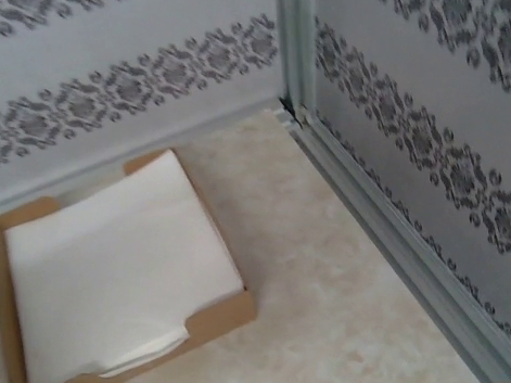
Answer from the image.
What's the white napkin's width (cm)? A rough figure will do.
Answer:
approx. 20 cm
Estimate the true distance between the brown cardboard carrier at [235, 311] and the white napkin at [112, 271]. Use cm. A rough figure will do.
Answer:
approx. 13 cm
